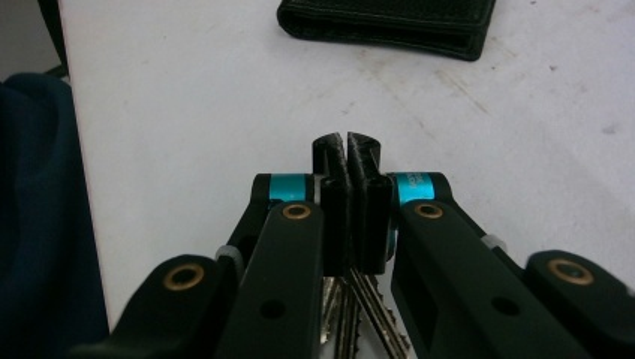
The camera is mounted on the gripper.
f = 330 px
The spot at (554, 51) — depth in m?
0.131

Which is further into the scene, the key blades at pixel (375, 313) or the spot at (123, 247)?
spot at (123, 247)

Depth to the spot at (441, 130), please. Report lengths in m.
0.127

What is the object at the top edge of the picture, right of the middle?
It looks like a black leather wallet.

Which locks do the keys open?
Can't tell from the photo.

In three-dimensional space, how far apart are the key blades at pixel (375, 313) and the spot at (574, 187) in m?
0.080

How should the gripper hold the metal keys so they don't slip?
Firmly, by their flat sides.

